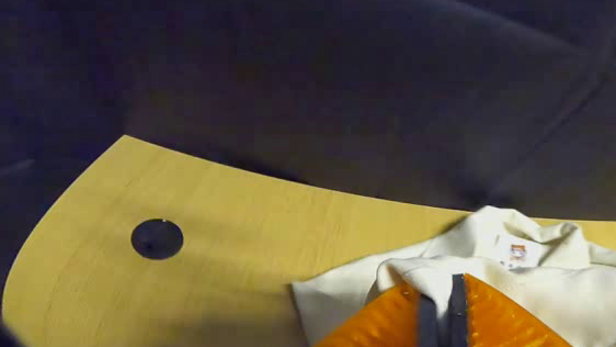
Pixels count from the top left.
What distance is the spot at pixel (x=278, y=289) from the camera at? 361 millimetres
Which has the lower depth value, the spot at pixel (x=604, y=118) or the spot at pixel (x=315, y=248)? the spot at pixel (x=604, y=118)
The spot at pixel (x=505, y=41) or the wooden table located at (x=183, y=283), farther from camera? the wooden table located at (x=183, y=283)
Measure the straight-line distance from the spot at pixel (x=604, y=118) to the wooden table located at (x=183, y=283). 489 millimetres
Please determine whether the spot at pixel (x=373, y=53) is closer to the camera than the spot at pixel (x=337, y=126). yes
